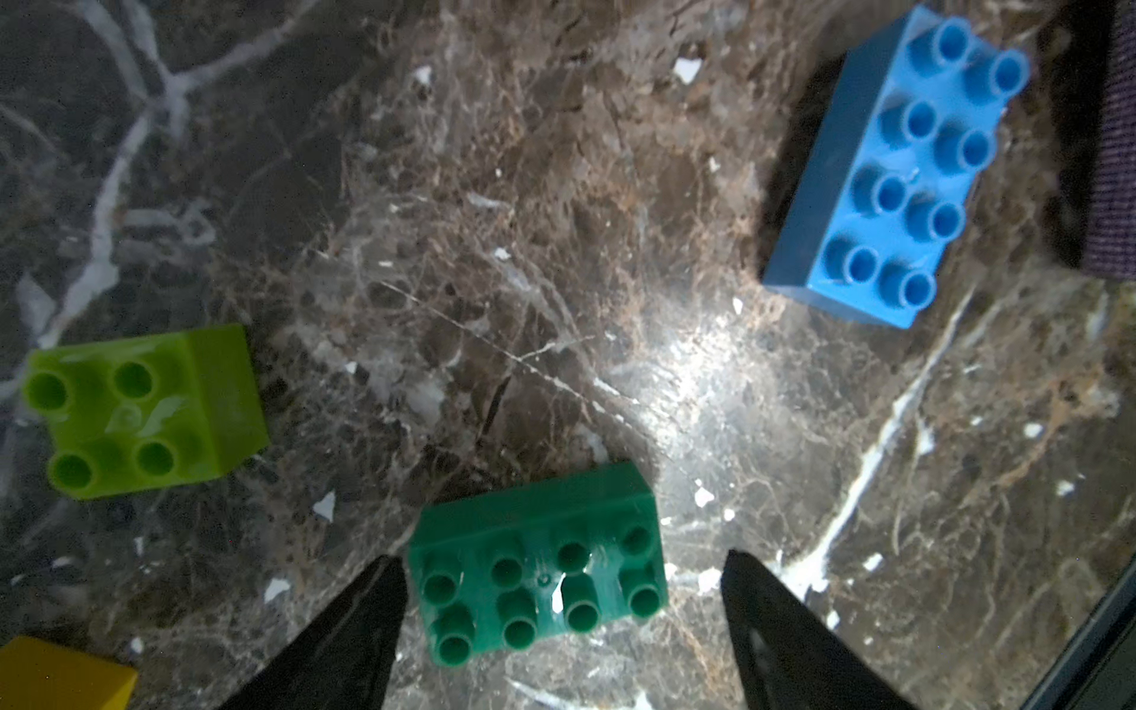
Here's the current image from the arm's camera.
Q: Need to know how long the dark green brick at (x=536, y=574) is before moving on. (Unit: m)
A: 0.062 m end to end.
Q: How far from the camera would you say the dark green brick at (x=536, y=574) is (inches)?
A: Approximately 4.0 in.
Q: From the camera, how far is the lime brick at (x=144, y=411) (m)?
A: The camera is 0.085 m from the lime brick at (x=144, y=411).
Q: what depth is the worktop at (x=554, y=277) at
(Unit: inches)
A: The worktop at (x=554, y=277) sits about 4.4 in away.
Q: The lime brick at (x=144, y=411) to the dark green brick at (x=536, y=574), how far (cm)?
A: About 9.4 cm apart.
